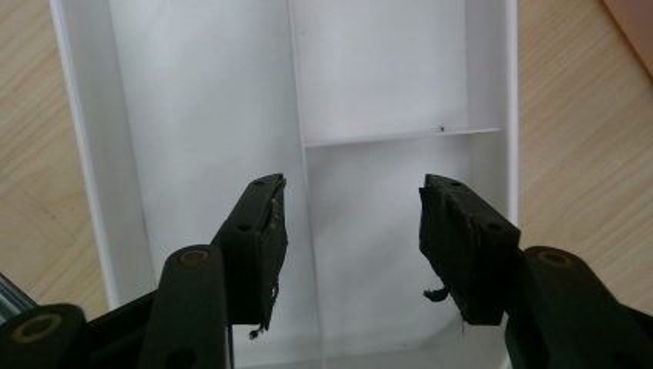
The point at (529, 168) from the point at (390, 105), distance (centimetres)?
7.1
depth of the point at (390, 105)
Answer in centimetres.
14.9
Tell me the distance from the camera to the point at (94, 299). Answer in centimetres.
15.5
